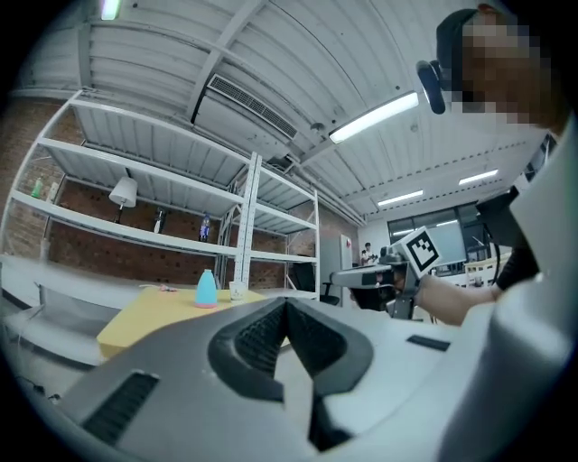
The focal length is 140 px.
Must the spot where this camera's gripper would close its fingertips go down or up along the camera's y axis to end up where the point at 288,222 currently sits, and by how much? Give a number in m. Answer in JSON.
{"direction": "up", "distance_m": 0.148}

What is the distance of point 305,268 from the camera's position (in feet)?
7.088

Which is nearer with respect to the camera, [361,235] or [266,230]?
[266,230]

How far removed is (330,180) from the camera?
9.966ft

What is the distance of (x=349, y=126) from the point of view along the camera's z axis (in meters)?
1.360

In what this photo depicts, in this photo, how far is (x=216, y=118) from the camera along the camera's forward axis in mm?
1293

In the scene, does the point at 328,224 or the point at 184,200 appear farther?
the point at 328,224

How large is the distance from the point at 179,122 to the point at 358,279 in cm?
231.3

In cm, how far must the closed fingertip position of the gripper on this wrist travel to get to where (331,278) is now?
11.3

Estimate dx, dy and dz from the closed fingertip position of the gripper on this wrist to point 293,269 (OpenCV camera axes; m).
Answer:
(0.059, 0.583, 2.056)

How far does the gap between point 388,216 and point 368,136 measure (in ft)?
12.003

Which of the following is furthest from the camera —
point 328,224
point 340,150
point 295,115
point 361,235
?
point 361,235

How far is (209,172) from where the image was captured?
1.341 metres

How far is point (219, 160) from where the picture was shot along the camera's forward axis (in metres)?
1.165

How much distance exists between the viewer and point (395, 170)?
2.468 metres

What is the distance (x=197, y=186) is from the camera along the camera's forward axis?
2.745 feet

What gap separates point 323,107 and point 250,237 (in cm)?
195.3

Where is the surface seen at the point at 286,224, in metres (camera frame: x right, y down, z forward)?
(-0.027, -0.076, 1.685)

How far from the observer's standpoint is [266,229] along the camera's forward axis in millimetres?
1948

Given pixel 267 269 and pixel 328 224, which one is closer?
pixel 267 269

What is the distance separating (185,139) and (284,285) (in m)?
2.174

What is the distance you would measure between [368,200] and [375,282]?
4.455 metres

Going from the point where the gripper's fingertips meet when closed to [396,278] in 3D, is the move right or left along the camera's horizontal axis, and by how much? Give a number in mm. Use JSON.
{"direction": "right", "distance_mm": 160}

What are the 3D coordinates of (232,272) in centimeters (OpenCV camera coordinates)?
(-68.6, 52.0, 155.0)

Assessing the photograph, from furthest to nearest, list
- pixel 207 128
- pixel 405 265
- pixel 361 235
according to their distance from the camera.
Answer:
1. pixel 361 235
2. pixel 207 128
3. pixel 405 265

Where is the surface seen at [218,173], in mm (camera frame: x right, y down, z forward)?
(-792, -636, 1363)

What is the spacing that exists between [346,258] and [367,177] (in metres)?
1.986
